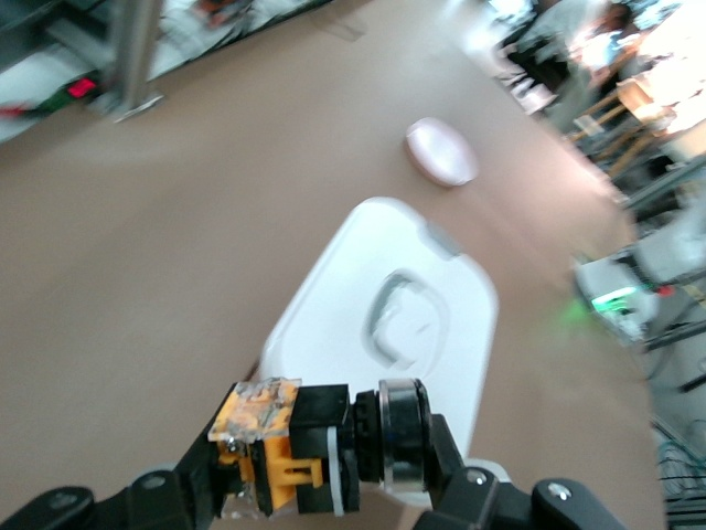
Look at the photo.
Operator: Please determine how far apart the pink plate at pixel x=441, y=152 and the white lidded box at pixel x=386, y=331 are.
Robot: 686 millimeters
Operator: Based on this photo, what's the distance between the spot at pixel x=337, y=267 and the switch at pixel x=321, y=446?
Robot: 350 millimeters
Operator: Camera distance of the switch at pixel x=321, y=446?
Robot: 120 millimeters
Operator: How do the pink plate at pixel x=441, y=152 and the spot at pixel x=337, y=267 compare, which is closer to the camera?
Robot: the spot at pixel x=337, y=267
